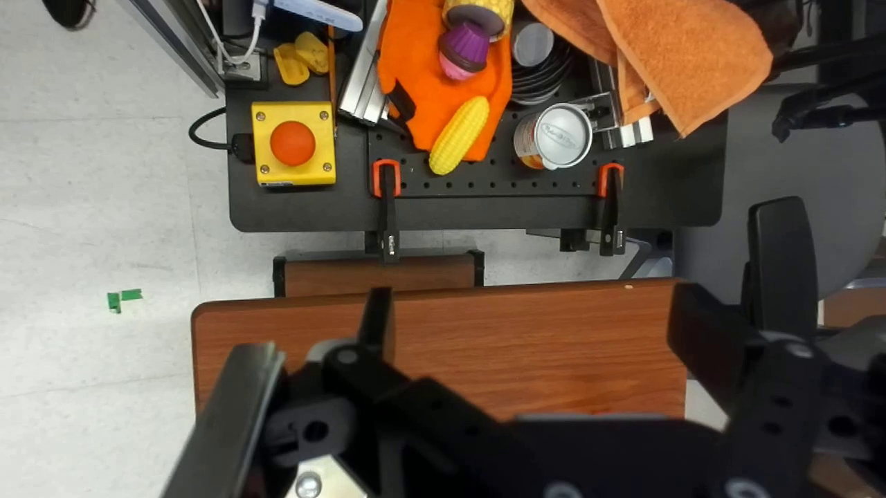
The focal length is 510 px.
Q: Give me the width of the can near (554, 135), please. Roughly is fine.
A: 3 inches
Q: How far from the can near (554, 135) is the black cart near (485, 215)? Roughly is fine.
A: 5 inches
